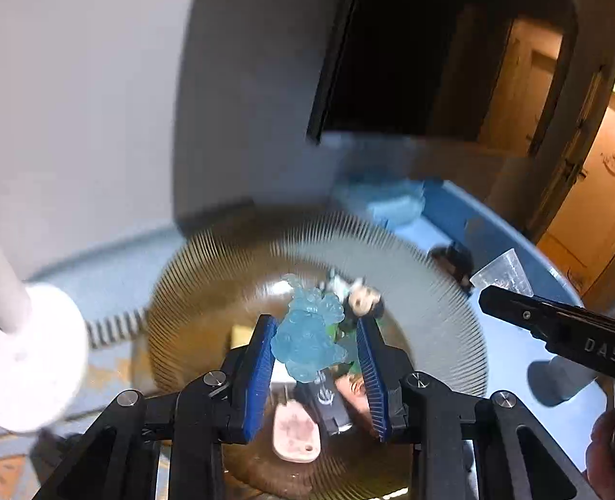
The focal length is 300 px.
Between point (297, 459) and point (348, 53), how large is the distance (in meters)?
0.288

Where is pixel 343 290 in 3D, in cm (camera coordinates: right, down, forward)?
(3.5, 4.0, 28.5)

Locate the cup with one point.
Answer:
(502, 270)

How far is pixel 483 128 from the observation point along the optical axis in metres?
0.380

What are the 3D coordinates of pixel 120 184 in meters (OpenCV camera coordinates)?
(-0.185, -0.064, 0.245)

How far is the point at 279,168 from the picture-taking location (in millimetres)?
357

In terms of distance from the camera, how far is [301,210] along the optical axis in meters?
0.295

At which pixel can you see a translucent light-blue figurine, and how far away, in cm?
(311, 335), 11.2 cm

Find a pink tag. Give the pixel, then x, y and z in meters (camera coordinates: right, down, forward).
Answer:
(294, 436), at (-0.010, 0.130, 0.176)

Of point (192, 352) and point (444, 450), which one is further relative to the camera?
point (192, 352)

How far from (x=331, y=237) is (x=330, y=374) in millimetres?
145

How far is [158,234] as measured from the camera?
30.6cm

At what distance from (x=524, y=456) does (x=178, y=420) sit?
0.086m

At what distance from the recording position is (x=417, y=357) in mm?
264

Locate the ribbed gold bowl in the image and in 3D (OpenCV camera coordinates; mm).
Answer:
(423, 282), at (119, 34, 286)

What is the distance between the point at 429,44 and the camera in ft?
0.697

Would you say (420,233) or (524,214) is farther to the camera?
(524,214)

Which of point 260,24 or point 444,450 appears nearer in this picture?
point 444,450

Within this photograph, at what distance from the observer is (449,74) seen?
255mm

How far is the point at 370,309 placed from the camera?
26.1 cm

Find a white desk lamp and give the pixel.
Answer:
(25, 359)

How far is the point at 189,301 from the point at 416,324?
0.722 ft
